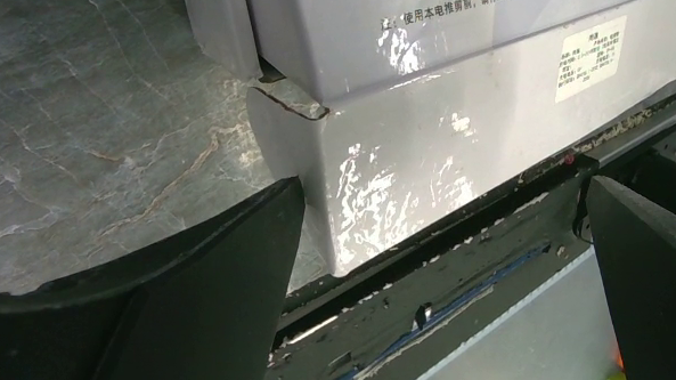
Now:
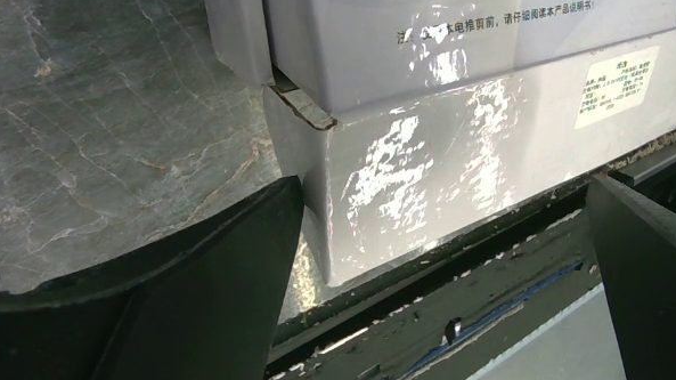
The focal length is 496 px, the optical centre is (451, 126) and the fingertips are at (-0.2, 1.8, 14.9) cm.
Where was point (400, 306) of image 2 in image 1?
[369, 293]
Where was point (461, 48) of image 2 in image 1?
[441, 31]
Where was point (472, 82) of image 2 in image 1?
[454, 63]
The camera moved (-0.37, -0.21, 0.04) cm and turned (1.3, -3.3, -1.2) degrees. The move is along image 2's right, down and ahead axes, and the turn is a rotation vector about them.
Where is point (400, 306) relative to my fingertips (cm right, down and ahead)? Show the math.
In image 1: (369, 293)
Lens distortion: small
Corrected for the turn = (369, 293) rotated by (-1.3, 3.3, 1.2) degrees = (394, 303)
Shift in x = 394 − 400 = -6 px, too small to triangulate
Estimated depth ≈ 32.7 cm
Right of the camera = (x − centre x) × depth / focal length = (400 − 451) × 32.7 / 496 = -3.4 cm
Down from the camera = (y − centre y) × depth / focal length = (306 − 126) × 32.7 / 496 = 11.9 cm
Offset = (right, down, depth) − fingertips = (-3.4, 11.9, 32.7) − (-0.2, 1.8, 14.9) = (-3.2, 10.1, 17.8) cm
Is that point where the fingertips would close? no
